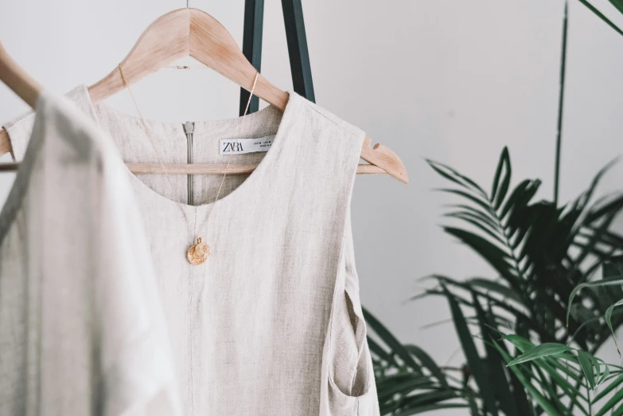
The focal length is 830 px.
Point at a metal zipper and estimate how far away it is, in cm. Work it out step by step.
Position in the image: (189, 144)
Edge pixels: (188, 121), (190, 204)
Span in the image = √((190 − 188)² + (204 − 121)²) = 83 px
True span ≈ 8.8 cm
Depth = focal length × true span / span in the image = 830 × 8.8 / 83 = 88.0 cm
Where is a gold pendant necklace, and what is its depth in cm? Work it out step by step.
Position in the image: (199, 247)
Edge pixels: (119, 64), (205, 260)
Span in the image = √((205 − 119)² + (260 − 64)²) = 214 px
True span ≈ 20.9 cm
Depth = focal length × true span / span in the image = 830 × 20.9 / 214 = 81.1 cm
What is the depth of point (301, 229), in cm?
83.8
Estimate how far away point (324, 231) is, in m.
0.84
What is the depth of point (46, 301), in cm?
54.3
